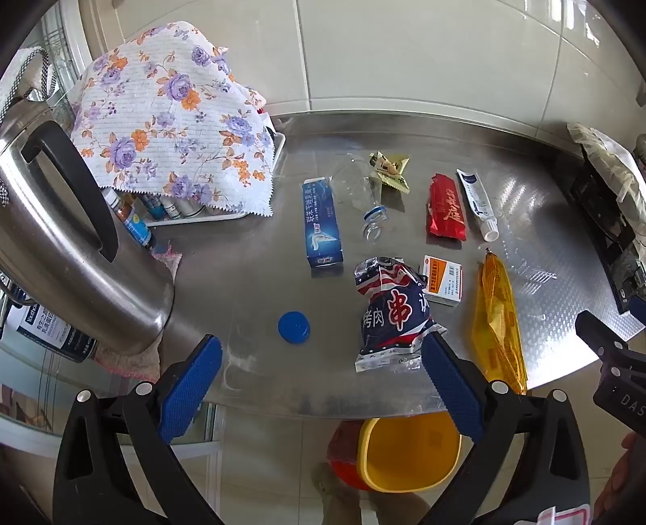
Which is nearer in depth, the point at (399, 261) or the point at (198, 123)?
The point at (399, 261)
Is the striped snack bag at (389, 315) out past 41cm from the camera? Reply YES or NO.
NO
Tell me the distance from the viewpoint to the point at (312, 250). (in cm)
Roughly 27.9cm
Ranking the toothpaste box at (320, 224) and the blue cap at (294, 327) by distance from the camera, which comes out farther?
The toothpaste box
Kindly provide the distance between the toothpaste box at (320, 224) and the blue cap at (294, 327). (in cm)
Roughly 12.7cm
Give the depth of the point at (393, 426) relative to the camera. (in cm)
Roughly 56.7cm
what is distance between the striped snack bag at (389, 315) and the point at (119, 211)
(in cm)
Roughly 39.1cm
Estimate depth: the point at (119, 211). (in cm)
Roughly 27.6cm
